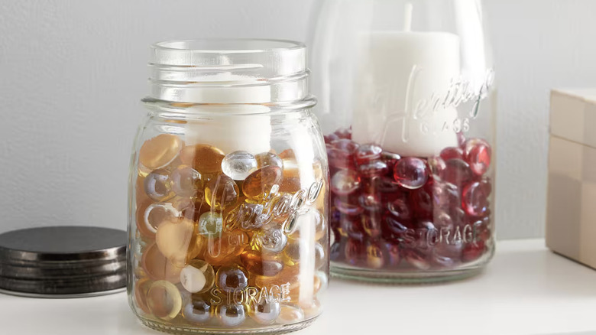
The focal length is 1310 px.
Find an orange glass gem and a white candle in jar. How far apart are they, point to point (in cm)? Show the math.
Orange glass gem: pixel (202, 158), depth ≈ 58.2 cm
White candle in jar: pixel (231, 115), depth ≈ 58.6 cm
Offset in the image plane ≈ 2.3 cm
Depth offset = 58.6 − 58.2 = 0.4 cm
Straight-line distance = √(offset in the image plane² + depth offset²) = √(2.3² + 0.4²) = 2.3 cm
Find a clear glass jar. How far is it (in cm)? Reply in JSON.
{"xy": [228, 191], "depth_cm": 57.8}
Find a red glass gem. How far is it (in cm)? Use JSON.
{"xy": [477, 155], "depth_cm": 68.1}
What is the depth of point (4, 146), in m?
0.72
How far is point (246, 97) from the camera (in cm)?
58.6
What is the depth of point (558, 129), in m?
0.74
